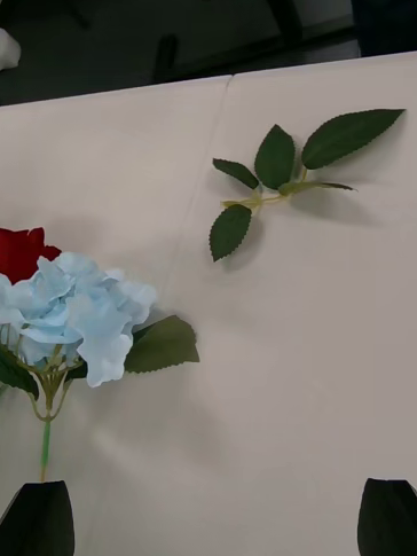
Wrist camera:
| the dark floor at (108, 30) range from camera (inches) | 72 |
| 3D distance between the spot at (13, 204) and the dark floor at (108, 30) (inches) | 65 |
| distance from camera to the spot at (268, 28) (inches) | 55 |
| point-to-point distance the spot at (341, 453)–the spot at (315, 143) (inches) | 8 |
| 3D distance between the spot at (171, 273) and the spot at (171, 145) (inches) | 5 |
